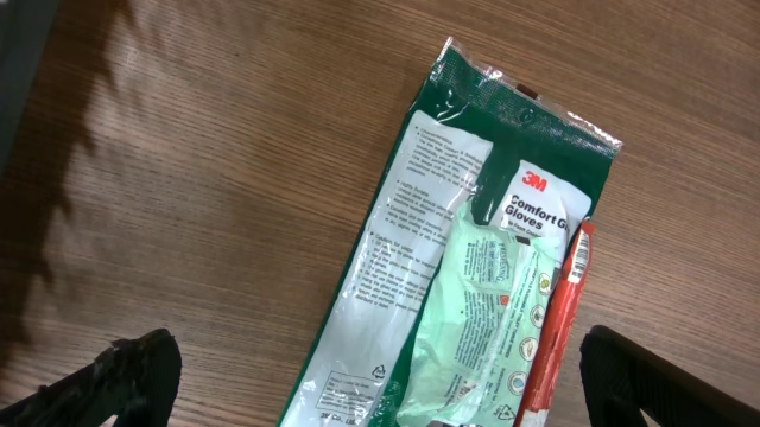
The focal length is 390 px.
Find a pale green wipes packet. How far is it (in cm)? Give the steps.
Location: (476, 343)
Edges: (424, 311), (537, 345)
Apparent span = √((537 − 424)² + (345 − 311)²) = 118 px
True span ≈ 6.3 cm
Distance = focal length × true span / apparent span = 390 × 6.3 / 118 = 20.8 cm
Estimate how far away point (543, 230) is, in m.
0.238
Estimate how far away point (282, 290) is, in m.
0.226
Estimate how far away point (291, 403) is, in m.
0.210
